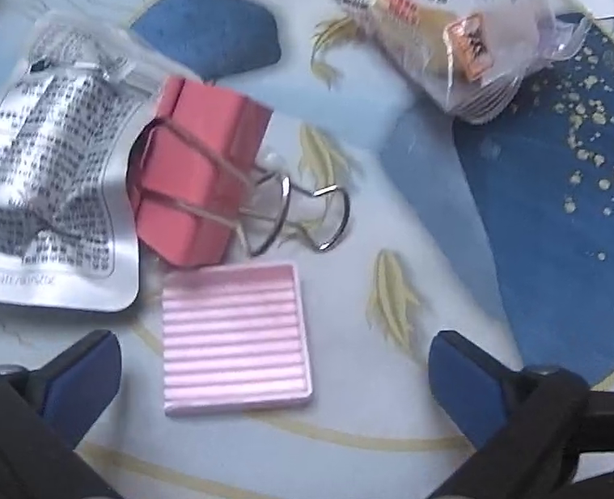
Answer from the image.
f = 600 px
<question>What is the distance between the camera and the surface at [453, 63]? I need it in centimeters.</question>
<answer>18.8 cm.</answer>
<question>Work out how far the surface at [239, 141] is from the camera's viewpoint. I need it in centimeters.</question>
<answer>16.4 cm.</answer>
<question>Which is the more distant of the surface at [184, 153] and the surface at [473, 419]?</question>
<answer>The surface at [184, 153].</answer>
